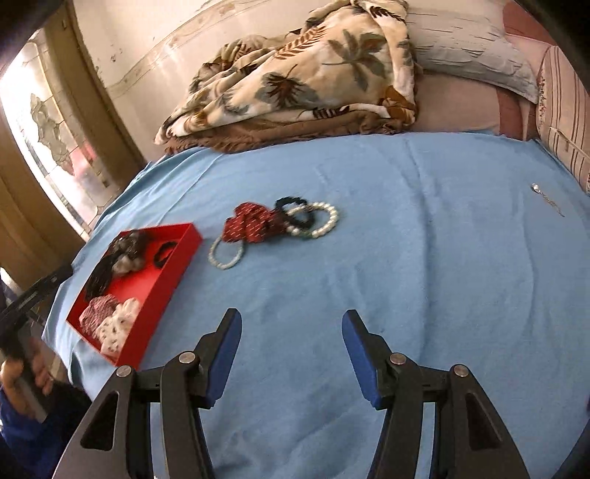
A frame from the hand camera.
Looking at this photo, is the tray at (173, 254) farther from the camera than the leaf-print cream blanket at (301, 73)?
nope
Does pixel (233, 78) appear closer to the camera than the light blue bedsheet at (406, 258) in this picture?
nope
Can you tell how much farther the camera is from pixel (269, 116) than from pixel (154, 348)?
Just about 25.5 centimeters.
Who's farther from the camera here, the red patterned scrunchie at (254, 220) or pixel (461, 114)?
The farther one is pixel (461, 114).
